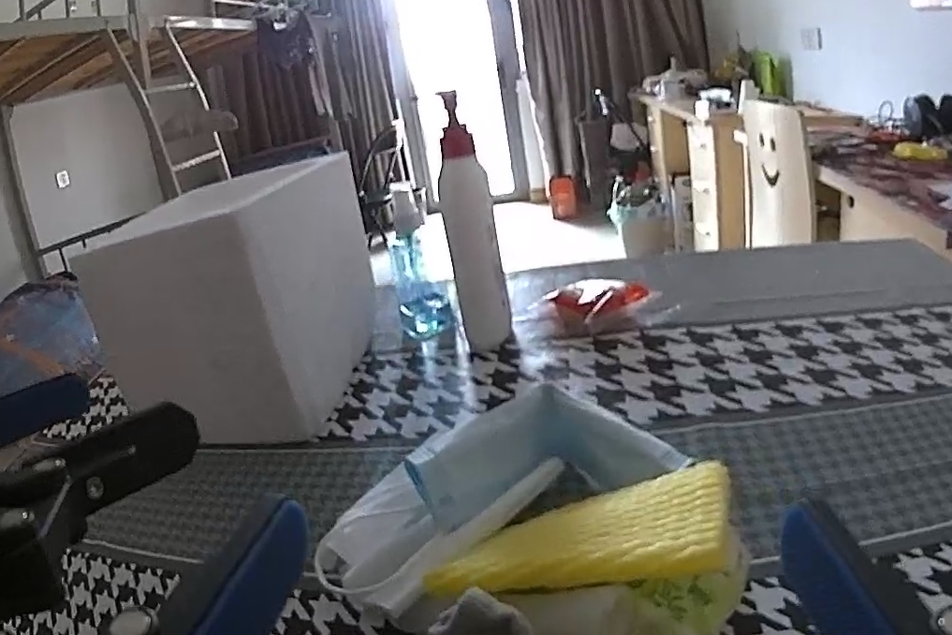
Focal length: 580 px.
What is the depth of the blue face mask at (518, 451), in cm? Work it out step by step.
True size ≈ 10.2 cm
Edges: (411, 479), (628, 424)
Size in pixels = sqrt((628 - 411)^2 + (479 - 424)^2) = 224 px
Depth = focal length * true size / size in pixels = 580 * 10.2 / 224 = 26.4 cm
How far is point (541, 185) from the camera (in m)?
3.92
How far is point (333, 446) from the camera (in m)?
0.35
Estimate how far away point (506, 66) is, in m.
3.60
